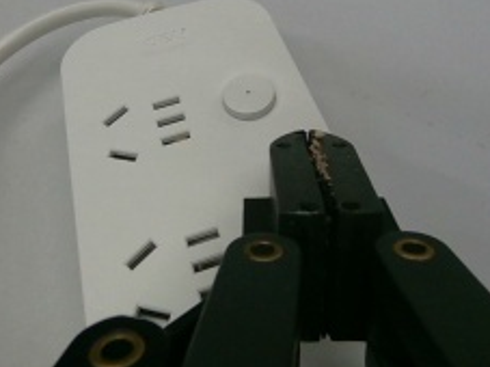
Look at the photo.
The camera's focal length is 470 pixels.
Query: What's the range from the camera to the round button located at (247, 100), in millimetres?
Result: ~128 mm
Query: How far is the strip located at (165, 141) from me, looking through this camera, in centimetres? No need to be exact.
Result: ~13 cm
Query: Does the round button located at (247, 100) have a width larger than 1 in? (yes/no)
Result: No
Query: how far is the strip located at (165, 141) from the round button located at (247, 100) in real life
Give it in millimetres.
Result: ~25 mm
